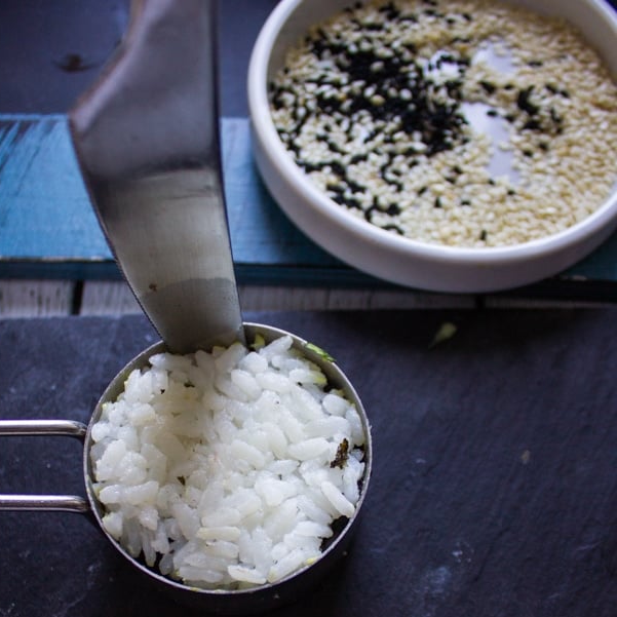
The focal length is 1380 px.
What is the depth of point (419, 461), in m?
0.359
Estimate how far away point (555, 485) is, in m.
0.357
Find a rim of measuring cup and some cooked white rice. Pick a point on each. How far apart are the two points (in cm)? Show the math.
Rim of measuring cup: at (263, 590), depth ≈ 30.3 cm
Cooked white rice: at (228, 463), depth ≈ 31.4 cm
Gap across the image ≈ 2.9 cm
Depth gap = 31.4 - 30.3 = 1.1 cm
Distance = √(gap across the image² + depth gap²) = √(2.9² + 1.1²) = 3.1 cm
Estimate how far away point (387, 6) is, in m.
0.420
